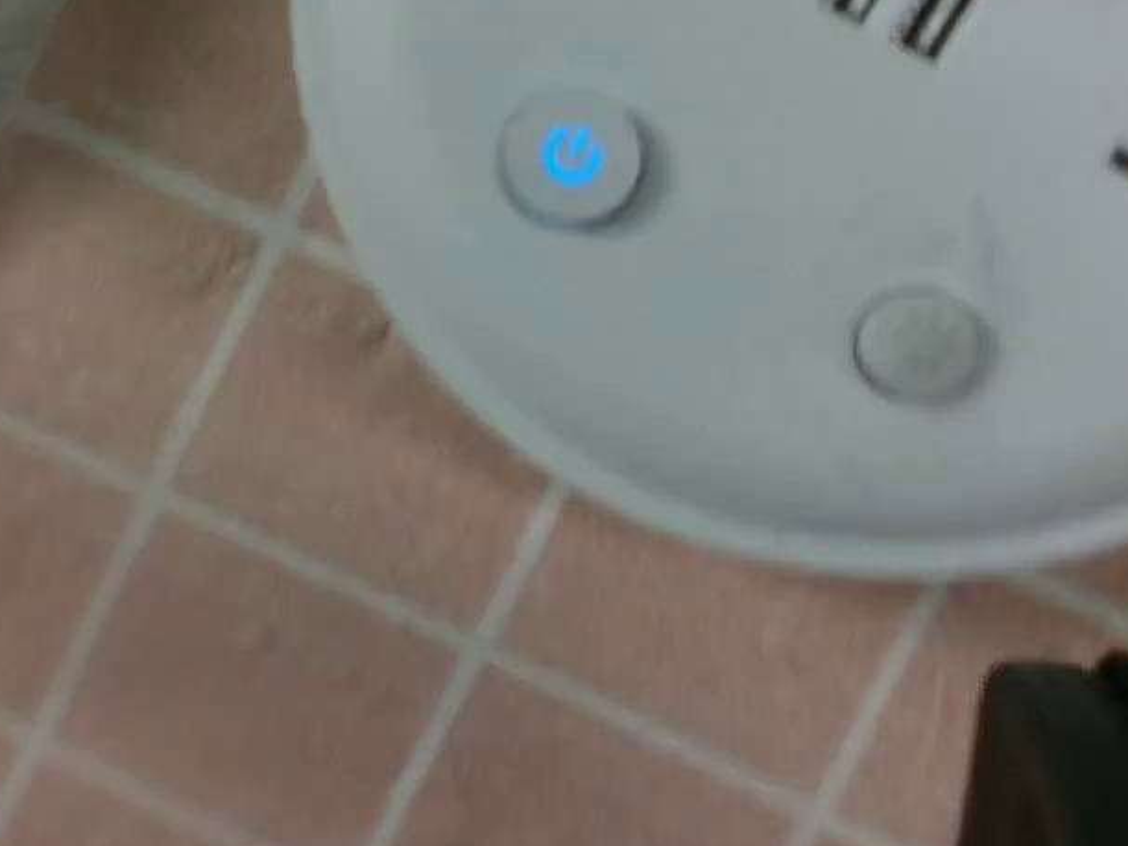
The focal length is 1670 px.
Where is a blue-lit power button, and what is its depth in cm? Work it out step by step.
Location: (571, 139)
Edges: (501, 158), (643, 158)
Span in the image = 643 - 501 = 142 px
Actual span ~ 1.6 cm
Depth = focal length * actual span / span in the image = 1670 * 1.6 / 142 = 18.8 cm
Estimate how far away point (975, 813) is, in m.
0.12
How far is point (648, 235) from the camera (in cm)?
18.9
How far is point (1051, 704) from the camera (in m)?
0.11
